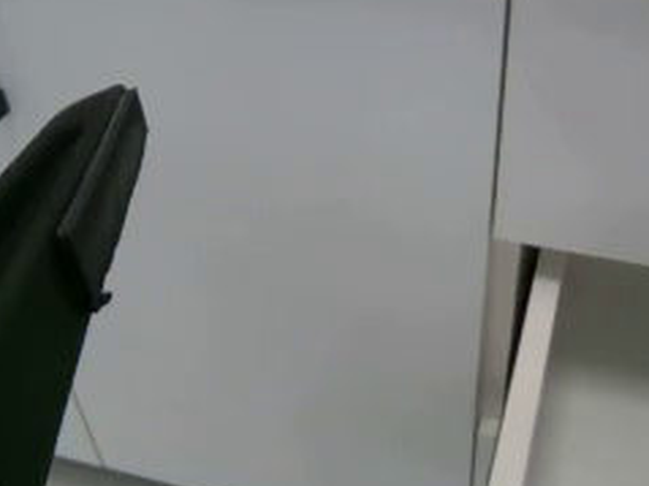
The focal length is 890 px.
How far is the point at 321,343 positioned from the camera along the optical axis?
697 millimetres

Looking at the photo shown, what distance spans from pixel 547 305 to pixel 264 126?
0.21 metres

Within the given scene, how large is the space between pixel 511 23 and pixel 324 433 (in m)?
0.43

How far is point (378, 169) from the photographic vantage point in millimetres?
560

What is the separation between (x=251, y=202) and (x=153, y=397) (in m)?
0.28

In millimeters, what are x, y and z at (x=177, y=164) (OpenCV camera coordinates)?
(-98, -54, 614)

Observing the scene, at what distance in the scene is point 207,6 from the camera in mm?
517

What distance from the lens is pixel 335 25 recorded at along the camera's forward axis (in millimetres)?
498

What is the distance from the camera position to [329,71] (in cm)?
52.0

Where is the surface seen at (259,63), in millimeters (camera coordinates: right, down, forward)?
(-39, -107, 535)

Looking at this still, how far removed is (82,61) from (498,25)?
0.892ft

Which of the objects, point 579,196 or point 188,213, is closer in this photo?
point 579,196

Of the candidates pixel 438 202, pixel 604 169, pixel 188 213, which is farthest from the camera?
pixel 188 213

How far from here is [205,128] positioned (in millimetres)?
584

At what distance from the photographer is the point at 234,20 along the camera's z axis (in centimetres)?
51.8

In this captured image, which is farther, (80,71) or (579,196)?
(80,71)

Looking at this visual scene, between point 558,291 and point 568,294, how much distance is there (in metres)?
0.16

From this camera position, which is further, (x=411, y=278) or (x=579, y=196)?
(x=411, y=278)

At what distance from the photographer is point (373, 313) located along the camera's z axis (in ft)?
2.15

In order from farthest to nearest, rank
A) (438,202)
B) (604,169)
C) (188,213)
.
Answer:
(188,213)
(438,202)
(604,169)

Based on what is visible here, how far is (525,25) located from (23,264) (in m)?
0.40

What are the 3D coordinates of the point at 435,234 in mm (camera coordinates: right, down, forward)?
(73, -5, 583)

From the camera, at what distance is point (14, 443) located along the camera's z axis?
9.4 cm
